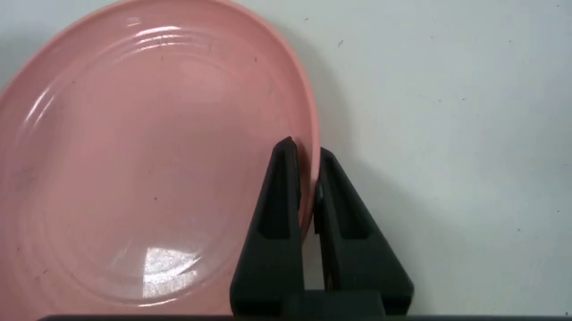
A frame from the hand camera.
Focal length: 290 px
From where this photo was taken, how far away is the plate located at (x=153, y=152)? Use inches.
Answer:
6.4 in.
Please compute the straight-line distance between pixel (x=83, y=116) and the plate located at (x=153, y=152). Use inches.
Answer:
About 2.0 in, straight-line.
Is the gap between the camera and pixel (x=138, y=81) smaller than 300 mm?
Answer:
Yes.
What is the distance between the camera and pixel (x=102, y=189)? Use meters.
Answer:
The camera is 0.163 m from pixel (x=102, y=189).
